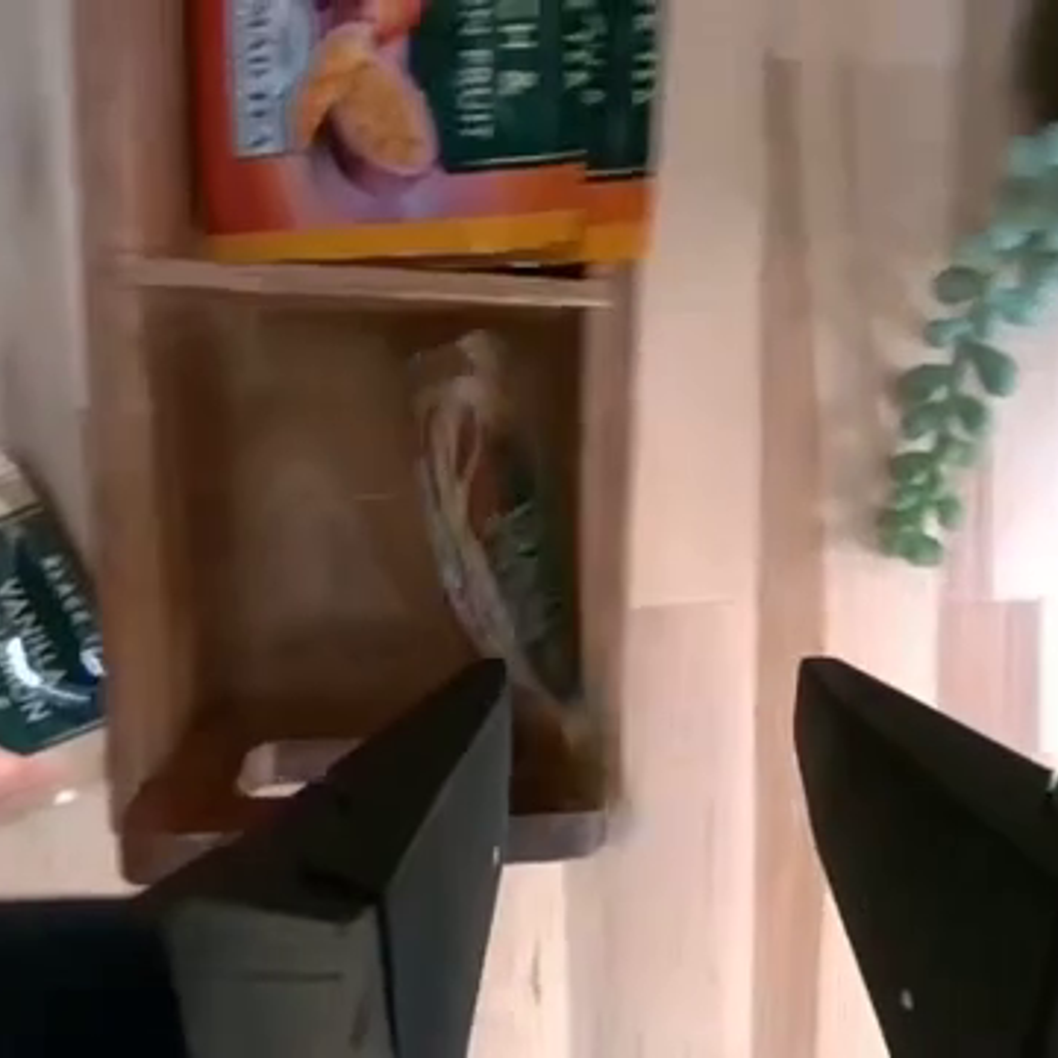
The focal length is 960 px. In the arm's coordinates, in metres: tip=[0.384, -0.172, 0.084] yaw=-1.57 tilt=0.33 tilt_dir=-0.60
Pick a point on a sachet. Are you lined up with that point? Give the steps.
Sachet: at (498, 559)
Where the gripper would land: (601, 629)
Offset right in the image: about -0.015 m
Offset up in the image: about 0.010 m
Image right, in the arm's axes = (cos(yaw), sin(yaw)) = (cos(-1.57), sin(-1.57)) = (0.001, -1.000)
Image up, in the arm's axes = (-sin(yaw), cos(yaw)) = (1.000, 0.001)
Move = offset right * image right + offset up * image up = -0.015 * (0.001, -1.000) + 0.010 * (1.000, 0.001) = (0.010, 0.015) m
Target = tip + move = (0.384, -0.172) + (0.010, 0.015) = (0.394, -0.157) m
Length of the move = sqrt(0.010^2 + 0.015^2) = 0.018 m
Lined up (within 0.02 m)? 0.018 < 0.02, so yes
